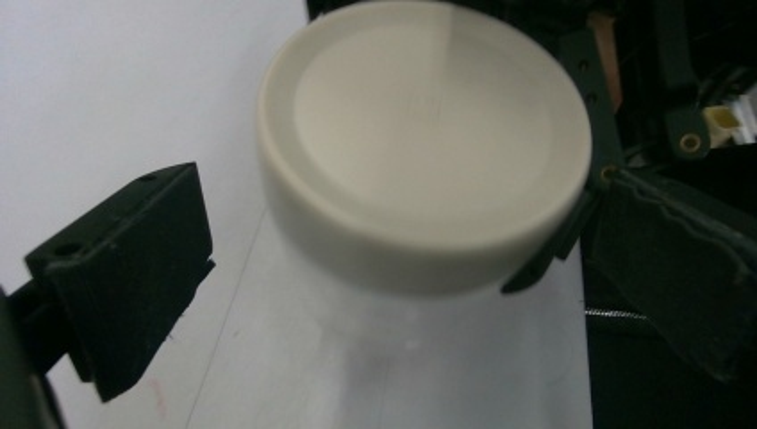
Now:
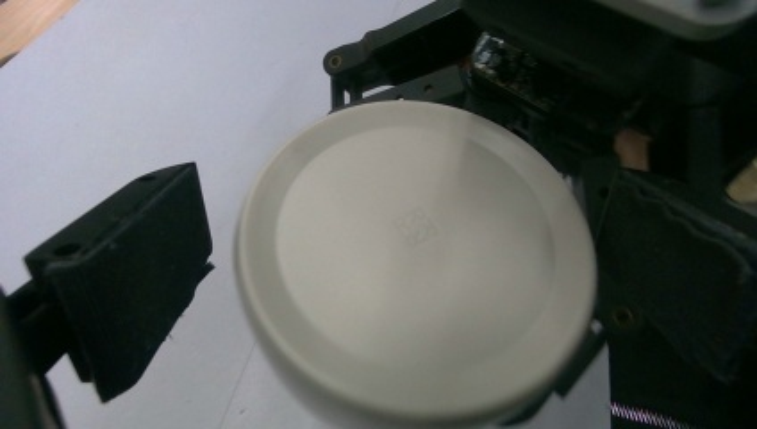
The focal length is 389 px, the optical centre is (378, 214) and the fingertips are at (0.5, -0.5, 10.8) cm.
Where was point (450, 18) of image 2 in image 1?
out of view
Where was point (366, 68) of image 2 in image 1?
out of view
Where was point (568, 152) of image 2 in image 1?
[546, 33]
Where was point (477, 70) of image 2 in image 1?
out of view
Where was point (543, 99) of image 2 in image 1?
out of view
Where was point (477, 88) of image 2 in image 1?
out of view
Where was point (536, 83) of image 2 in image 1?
out of view
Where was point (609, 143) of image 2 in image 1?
[583, 19]
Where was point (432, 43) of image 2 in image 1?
out of view
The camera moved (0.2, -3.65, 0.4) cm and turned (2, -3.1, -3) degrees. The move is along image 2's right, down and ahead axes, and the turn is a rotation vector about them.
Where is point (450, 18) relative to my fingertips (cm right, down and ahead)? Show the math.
Same point in image 1: out of view, so can't triangulate
Depth ~ 14.0 cm
Right of the camera = (x - centre x) * depth / focal length = (450 - 378) * 14.0 / 389 = 2.6 cm
Down from the camera = (y - centre y) * depth / focal length = (18 - 214) * 14.0 / 389 = -7.1 cm
From the fingertips = (right, down, depth) - fingertips = (2.6, -7.1, 14.0) - (0.5, -0.5, 10.8) = (2.1, -6.6, 3.2) cm
If I closed now, would that point be between the fingertips? no
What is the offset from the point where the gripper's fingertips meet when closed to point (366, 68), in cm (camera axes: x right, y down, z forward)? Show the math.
Same point in image 1: out of view, so can't triangulate
Depth ~ 15.1 cm
Right of the camera = (x - centre x) * depth / focal length = (366 - 378) * 15.1 / 389 = -0.5 cm
Down from the camera = (y - centre y) * depth / focal length = (68 - 214) * 15.1 / 389 = -5.7 cm
From the fingertips = (right, down, depth) - fingertips = (-0.5, -5.7, 15.1) - (0.5, -0.5, 10.8) = (-1.0, -5.2, 4.3) cm
If I closed now, would that point be between the fingertips? no
